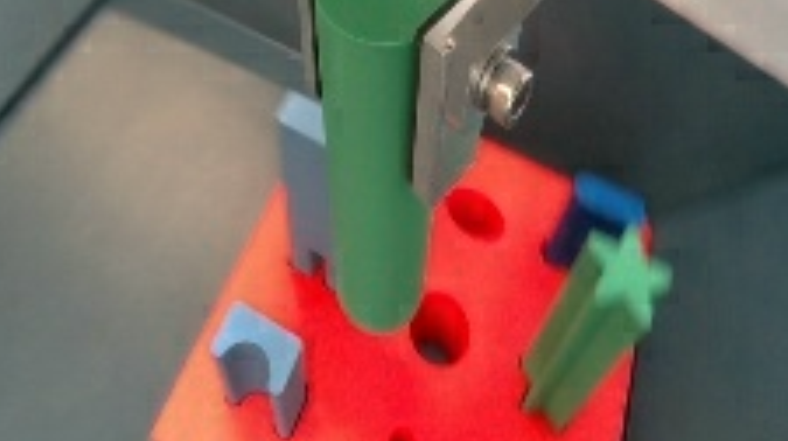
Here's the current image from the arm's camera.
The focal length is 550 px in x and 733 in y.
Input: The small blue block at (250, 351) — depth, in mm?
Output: 269 mm.
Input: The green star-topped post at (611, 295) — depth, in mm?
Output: 220 mm.
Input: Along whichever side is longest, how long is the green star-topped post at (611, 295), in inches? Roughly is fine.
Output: 4 in.
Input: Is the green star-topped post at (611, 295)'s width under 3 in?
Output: Yes.
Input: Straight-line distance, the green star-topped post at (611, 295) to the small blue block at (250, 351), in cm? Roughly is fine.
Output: 16 cm.
